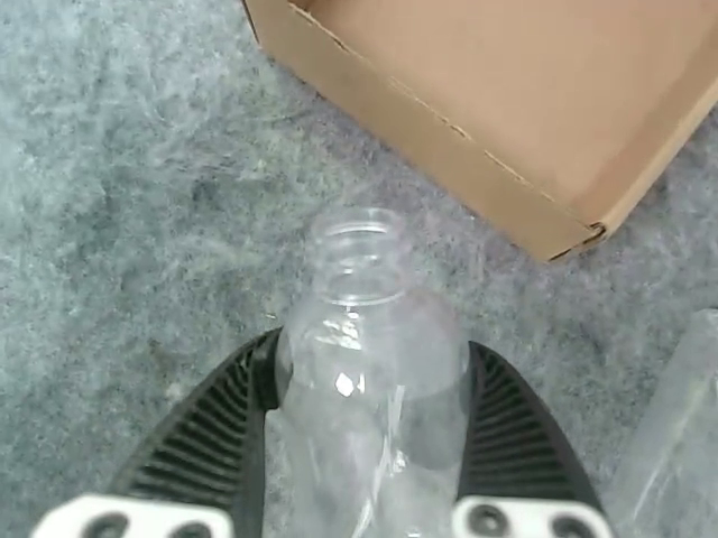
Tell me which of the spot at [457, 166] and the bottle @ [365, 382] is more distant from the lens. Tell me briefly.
The spot at [457, 166] is the more distant one.

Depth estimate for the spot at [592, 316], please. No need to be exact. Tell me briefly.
8 inches.

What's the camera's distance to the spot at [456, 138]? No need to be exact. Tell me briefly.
Its depth is about 6 inches.

